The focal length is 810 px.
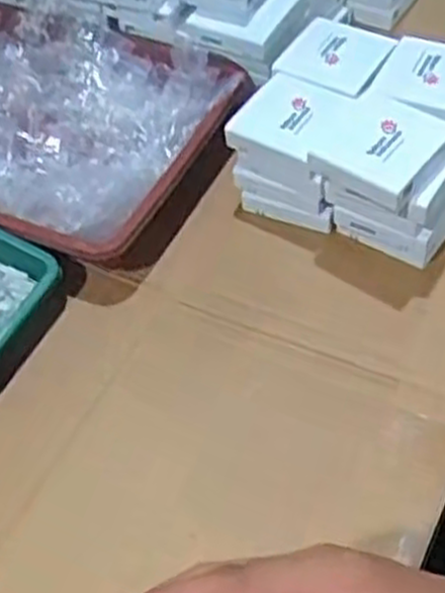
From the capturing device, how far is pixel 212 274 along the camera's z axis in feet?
2.279

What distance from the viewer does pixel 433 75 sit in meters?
0.690

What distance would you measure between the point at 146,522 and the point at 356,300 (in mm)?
246

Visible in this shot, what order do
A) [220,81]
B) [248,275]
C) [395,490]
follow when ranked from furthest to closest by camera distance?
[220,81] > [248,275] > [395,490]

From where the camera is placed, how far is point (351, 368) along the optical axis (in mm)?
624

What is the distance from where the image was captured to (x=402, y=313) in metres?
0.651

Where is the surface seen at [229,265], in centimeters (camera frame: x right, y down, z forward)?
(0.6, -2.6, 70.1)

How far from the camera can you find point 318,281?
678 millimetres

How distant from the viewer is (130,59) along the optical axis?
2.613 feet

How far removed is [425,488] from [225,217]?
300 mm

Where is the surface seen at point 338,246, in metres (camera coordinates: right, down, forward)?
(0.100, -0.042, 0.697)

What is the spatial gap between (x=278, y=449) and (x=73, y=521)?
15.6cm

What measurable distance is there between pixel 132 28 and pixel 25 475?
0.450m

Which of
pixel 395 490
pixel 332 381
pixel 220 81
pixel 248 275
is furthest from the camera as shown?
pixel 220 81

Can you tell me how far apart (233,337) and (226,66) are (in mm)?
270

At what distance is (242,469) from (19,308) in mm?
225

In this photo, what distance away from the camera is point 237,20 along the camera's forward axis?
754 millimetres

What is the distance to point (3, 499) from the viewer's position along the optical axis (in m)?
0.571

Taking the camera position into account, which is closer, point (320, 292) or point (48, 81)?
point (320, 292)

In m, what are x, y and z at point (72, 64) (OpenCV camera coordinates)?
(-0.146, -0.226, 0.809)

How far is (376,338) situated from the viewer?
640mm

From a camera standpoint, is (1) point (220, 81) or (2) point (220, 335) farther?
(1) point (220, 81)
